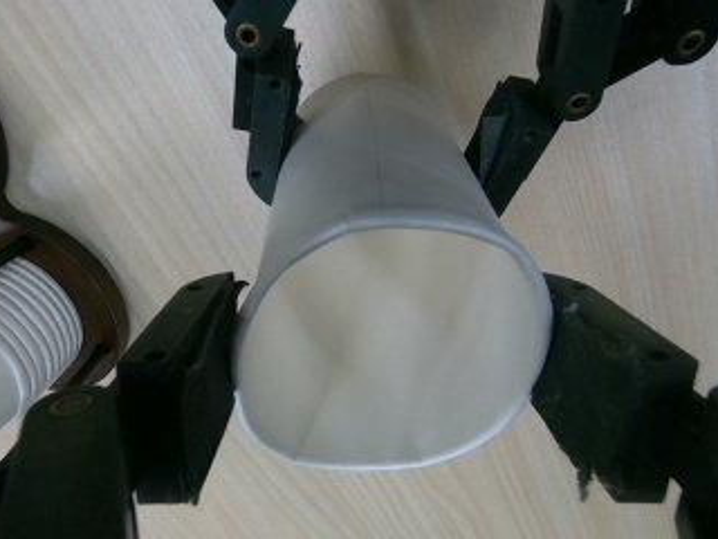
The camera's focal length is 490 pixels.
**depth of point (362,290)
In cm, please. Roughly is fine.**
10 centimeters

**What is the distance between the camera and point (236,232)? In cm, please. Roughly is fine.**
22 centimeters

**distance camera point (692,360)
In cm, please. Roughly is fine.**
7 centimeters

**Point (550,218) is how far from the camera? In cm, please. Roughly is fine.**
20 centimeters

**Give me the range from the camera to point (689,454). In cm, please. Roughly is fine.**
7 centimeters

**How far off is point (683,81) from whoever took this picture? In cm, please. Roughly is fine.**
17 centimeters

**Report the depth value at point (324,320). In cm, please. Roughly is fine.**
10 centimeters

